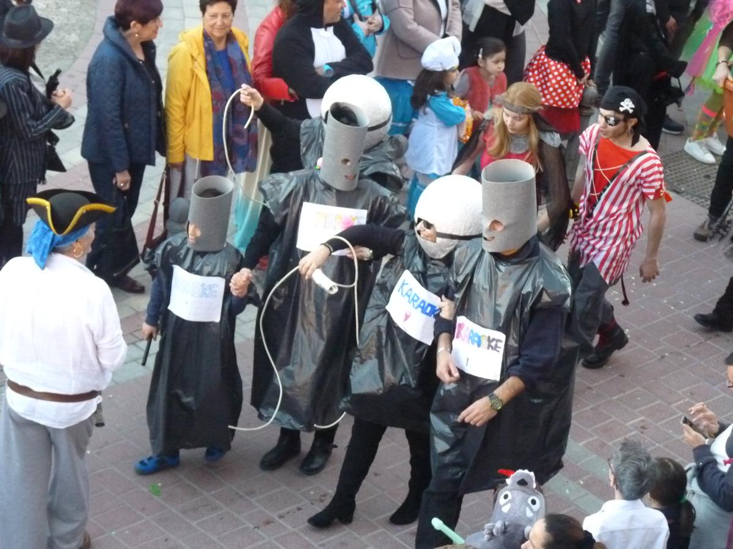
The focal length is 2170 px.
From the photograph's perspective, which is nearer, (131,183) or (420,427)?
(420,427)

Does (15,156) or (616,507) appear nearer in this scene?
(616,507)

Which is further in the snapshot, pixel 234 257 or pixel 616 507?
pixel 234 257

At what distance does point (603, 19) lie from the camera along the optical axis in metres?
19.3

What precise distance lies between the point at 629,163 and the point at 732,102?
371 centimetres

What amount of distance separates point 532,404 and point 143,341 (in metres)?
4.40

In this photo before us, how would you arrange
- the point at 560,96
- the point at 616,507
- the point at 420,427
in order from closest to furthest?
the point at 616,507, the point at 420,427, the point at 560,96

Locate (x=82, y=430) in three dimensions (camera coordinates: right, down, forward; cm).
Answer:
(-115, 63, 881)

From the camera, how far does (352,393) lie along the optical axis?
9.22 meters

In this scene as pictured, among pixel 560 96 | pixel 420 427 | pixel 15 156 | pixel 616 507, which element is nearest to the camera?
pixel 616 507

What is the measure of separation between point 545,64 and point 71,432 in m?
8.06

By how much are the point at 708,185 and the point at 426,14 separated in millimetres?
3681

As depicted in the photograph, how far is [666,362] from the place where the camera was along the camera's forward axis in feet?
43.1

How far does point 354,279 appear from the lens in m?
9.94

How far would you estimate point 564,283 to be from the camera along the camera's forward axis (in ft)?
27.5

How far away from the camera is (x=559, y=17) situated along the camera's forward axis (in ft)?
51.8

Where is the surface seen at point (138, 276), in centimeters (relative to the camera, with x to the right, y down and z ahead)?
(-144, 1, 1374)

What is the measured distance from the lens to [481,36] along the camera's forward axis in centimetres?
1669

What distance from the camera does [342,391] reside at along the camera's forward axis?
10264mm

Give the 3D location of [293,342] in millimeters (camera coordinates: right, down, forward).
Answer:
(-341, 318, 10118)

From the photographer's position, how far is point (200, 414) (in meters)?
10.1

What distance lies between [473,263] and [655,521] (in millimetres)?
1378

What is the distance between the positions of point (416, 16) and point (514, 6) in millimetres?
1381
